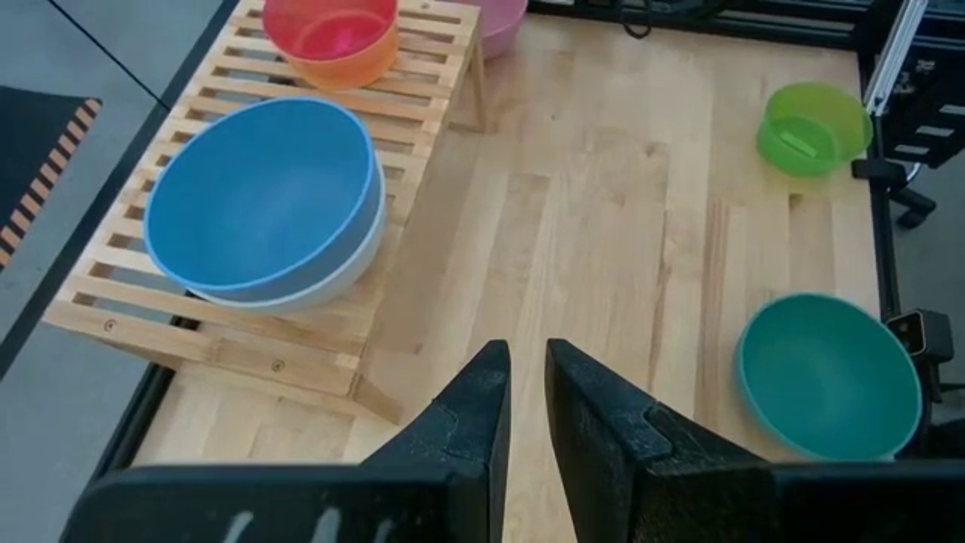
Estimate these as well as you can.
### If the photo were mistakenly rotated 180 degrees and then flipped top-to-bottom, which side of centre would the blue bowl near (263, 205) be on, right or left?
Right

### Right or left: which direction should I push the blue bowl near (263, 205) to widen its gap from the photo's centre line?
Left

